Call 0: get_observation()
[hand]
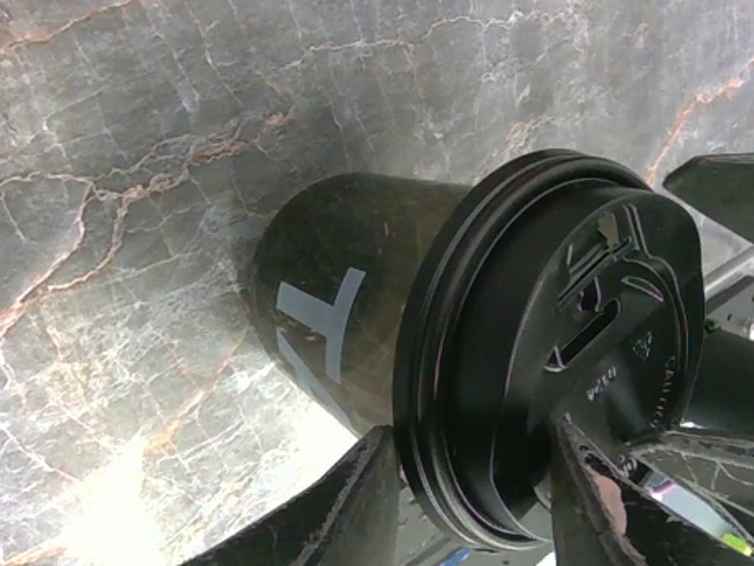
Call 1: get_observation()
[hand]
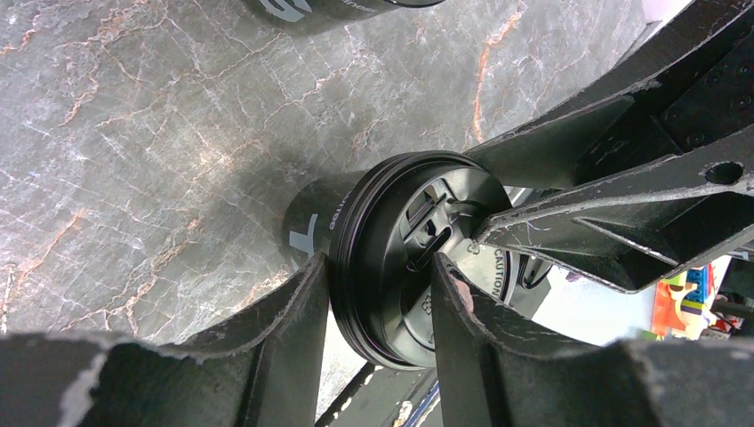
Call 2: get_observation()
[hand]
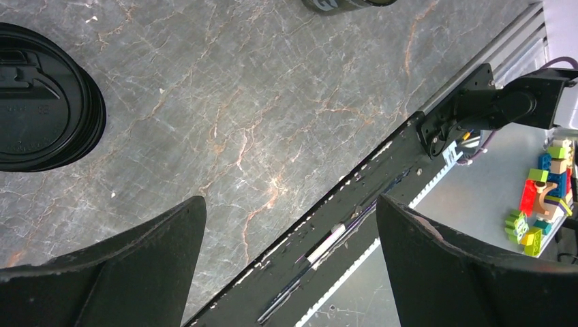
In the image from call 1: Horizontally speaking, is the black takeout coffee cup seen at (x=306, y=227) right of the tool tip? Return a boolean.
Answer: false
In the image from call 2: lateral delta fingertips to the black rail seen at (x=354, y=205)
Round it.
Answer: Probably 4 in to the right.
